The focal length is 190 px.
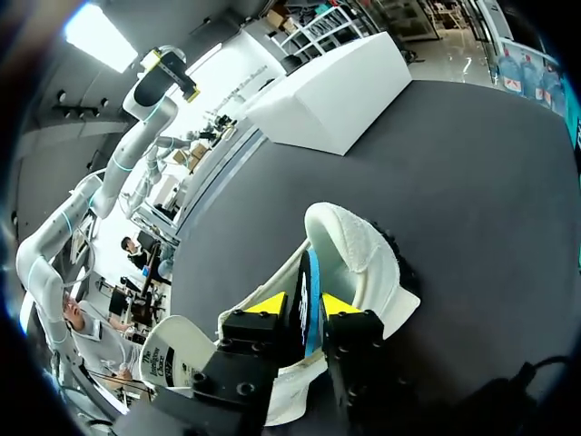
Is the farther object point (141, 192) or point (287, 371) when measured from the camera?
point (141, 192)

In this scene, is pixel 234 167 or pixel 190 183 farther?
pixel 190 183

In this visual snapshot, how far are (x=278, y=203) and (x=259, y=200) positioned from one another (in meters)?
0.08

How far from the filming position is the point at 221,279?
14.48 inches

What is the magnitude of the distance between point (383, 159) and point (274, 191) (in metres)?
0.24

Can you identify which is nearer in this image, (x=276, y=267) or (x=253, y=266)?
(x=276, y=267)

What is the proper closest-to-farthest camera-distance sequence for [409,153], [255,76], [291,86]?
[409,153] → [291,86] → [255,76]

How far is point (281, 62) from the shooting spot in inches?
122.49

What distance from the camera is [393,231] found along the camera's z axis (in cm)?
19.3

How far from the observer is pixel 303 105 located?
24.3 cm

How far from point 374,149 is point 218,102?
4.46 metres

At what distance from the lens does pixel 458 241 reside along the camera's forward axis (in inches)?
5.44

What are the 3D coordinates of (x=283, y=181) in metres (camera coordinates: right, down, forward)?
(-0.045, -0.092, 0.405)

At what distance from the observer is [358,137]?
313 millimetres

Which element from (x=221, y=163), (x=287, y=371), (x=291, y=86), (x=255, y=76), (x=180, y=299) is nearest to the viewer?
(x=287, y=371)

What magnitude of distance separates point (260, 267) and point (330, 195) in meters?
0.16

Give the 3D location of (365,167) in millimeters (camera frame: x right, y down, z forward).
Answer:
(92, -84, 270)

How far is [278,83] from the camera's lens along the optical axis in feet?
3.48

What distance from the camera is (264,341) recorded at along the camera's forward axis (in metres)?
0.07

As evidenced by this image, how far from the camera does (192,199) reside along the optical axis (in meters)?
1.12

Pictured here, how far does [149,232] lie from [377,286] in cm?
216.1

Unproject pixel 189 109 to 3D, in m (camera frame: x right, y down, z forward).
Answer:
(-2.536, -2.515, 3.085)

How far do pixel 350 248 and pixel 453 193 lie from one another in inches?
6.36
